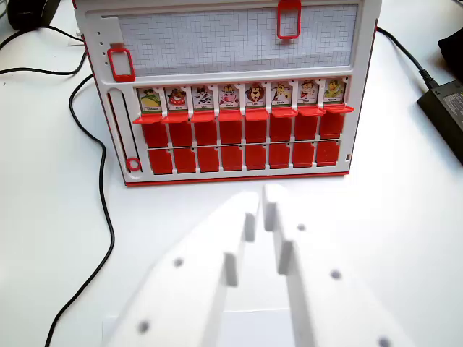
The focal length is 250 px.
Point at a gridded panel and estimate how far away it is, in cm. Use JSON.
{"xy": [239, 37], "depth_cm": 26.6}
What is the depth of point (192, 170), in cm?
33.5
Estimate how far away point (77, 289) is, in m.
0.297
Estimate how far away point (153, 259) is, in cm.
31.1
